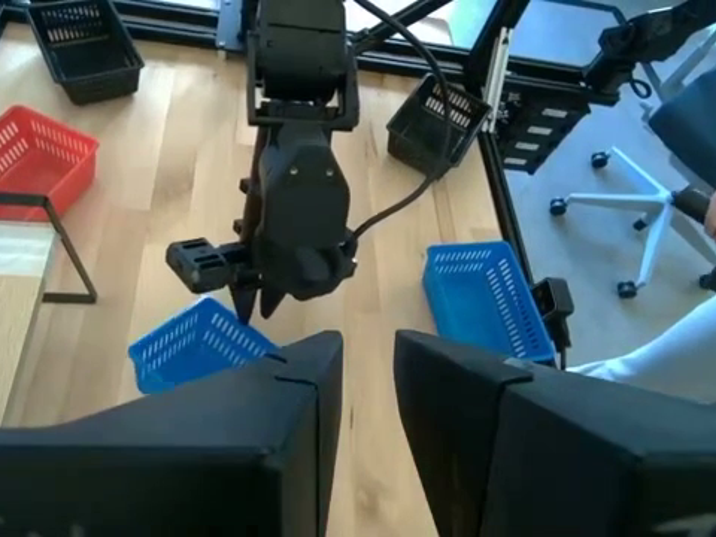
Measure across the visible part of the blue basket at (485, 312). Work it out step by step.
True size ≈ 12.4 cm
Edges: (435, 325), (528, 288)
Size in pixels = √((528 - 435)² + (325 - 288)²) = 100 px
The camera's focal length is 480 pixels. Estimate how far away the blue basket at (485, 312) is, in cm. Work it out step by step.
Depth = focal length × true size / size in pixels = 480 × 12.4 / 100 = 59.5 cm
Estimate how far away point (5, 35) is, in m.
0.684
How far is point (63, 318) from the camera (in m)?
0.507
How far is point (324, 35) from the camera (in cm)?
36.0
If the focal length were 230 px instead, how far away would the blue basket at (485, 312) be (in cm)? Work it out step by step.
Depth = focal length × true size / size in pixels = 230 × 12.4 / 100 = 28.5 cm
